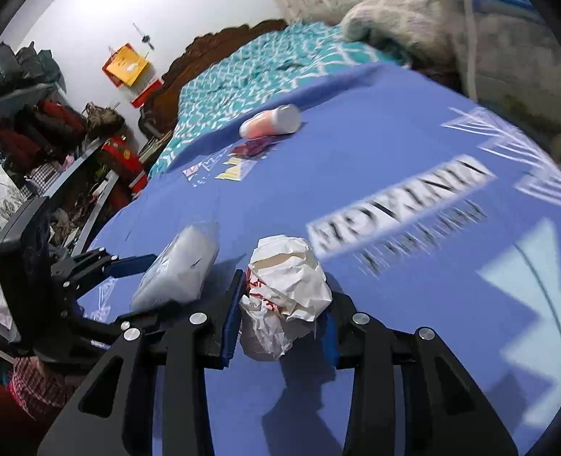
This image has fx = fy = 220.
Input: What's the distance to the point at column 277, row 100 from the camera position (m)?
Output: Its depth is about 0.417 m.
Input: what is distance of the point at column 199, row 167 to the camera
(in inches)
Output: Roughly 17.9 in.
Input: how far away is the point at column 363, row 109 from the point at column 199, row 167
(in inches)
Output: It comes to 13.7 in.
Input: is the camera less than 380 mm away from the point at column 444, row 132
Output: yep
